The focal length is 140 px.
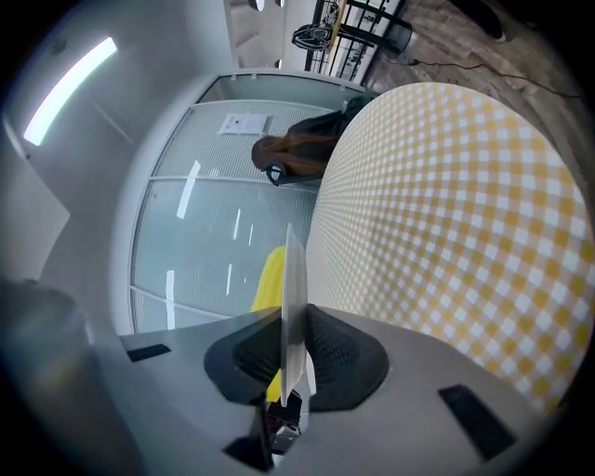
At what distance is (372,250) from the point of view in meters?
0.231

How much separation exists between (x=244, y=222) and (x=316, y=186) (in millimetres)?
647

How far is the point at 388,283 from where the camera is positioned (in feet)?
0.585

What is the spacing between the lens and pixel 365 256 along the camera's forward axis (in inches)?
9.78

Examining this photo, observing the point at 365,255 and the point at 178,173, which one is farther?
the point at 178,173

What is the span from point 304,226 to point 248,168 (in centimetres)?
67.7

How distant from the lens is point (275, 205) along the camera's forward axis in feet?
3.486

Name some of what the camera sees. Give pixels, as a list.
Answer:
- corn (268, 280)
- plate (293, 306)

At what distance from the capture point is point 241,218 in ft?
3.364

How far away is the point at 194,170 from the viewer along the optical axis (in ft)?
3.368

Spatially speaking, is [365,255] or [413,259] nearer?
[413,259]

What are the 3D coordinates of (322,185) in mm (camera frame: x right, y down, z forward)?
(122, -271, 689)

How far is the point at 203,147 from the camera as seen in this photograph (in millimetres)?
1060

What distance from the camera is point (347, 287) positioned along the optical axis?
307mm

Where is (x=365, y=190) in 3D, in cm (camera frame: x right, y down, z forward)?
(14.0, -10.0, 26.7)

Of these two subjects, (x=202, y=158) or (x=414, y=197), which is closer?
(x=414, y=197)

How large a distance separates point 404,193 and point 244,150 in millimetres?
1339

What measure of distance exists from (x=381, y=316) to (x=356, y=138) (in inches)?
15.94
